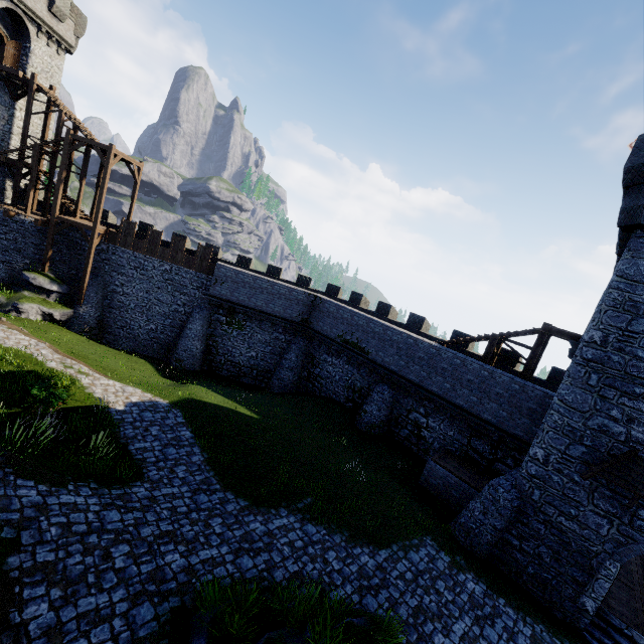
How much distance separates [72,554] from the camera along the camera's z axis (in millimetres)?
7531

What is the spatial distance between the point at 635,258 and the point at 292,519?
15.2 meters

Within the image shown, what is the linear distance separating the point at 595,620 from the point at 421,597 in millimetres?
6752

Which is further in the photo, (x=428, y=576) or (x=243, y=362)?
(x=243, y=362)

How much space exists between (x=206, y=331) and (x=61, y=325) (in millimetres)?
10802

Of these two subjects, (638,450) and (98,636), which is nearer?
(98,636)

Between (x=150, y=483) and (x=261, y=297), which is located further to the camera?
(x=261, y=297)

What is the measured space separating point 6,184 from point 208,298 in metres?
19.5

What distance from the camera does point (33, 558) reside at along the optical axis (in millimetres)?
7059

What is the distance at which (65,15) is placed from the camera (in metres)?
26.0

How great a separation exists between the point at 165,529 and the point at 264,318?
59.4 feet

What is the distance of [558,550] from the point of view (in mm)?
11828

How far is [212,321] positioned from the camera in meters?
26.3

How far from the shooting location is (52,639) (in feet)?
20.5

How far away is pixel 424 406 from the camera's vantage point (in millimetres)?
19453

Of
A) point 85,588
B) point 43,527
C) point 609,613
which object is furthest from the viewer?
point 609,613

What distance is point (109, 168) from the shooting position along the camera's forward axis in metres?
23.0

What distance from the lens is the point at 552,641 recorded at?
33.8 feet

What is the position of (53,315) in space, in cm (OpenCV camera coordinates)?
(-1969, -48, 2364)

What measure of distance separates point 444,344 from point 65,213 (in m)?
32.7

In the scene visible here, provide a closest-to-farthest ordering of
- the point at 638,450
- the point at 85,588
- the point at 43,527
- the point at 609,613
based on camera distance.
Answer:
the point at 85,588
the point at 43,527
the point at 638,450
the point at 609,613

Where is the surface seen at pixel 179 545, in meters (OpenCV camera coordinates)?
(-3.97, 6.24, 8.97)

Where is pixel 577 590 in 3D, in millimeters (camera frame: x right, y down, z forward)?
(9011, 9473, 11375)
